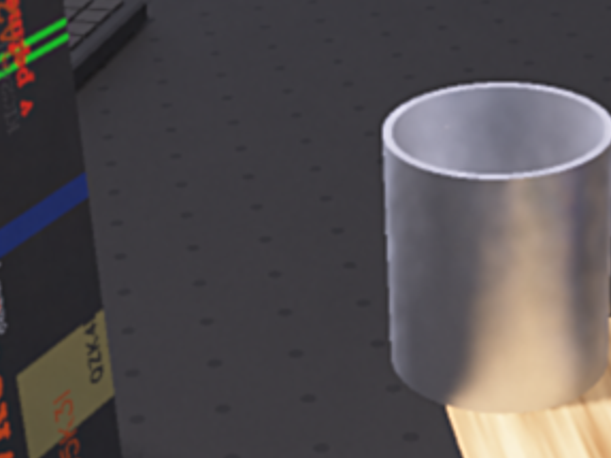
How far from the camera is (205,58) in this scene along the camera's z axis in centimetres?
91.5

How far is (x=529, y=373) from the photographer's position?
1.955 ft

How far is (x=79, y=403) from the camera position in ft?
1.62

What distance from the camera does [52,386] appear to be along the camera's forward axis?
481mm

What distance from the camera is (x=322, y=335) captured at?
0.66 m

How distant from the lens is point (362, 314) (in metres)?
0.67

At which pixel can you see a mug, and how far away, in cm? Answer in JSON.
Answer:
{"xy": [499, 246], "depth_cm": 57.2}

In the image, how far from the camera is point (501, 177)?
0.56m
